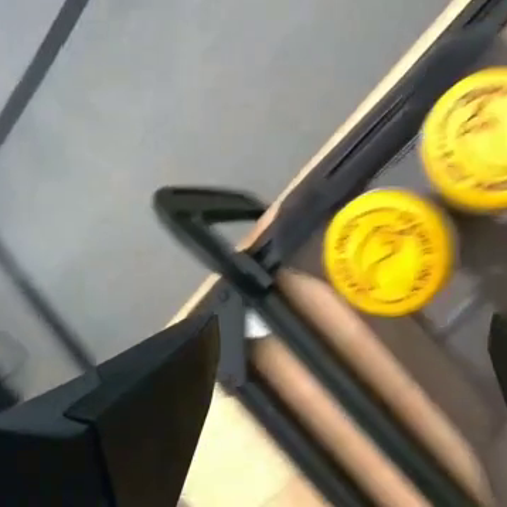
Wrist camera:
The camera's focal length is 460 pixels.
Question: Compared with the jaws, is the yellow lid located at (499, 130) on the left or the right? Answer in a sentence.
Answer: To center on the yellow lid located at (499, 130), the arm must translate right.

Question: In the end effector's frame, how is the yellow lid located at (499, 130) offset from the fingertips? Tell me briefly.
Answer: Move 0.052m right, 0.043m up and 0.065m forward.

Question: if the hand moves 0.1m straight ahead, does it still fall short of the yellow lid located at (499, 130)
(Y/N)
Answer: N

